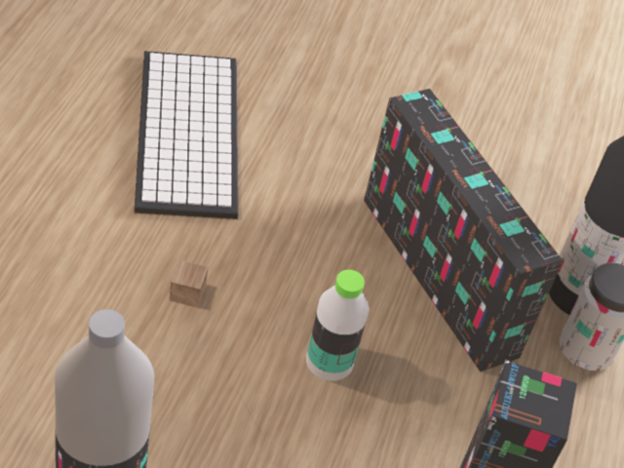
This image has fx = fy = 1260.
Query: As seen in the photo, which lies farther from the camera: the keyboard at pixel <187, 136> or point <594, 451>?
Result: keyboard at pixel <187, 136>
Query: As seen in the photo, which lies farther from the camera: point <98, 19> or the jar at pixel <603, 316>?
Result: point <98, 19>
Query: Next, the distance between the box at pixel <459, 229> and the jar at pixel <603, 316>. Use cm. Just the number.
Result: 19
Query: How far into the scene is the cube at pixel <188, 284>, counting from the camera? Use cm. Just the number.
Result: 147
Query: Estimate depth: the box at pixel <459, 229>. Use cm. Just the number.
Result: 145
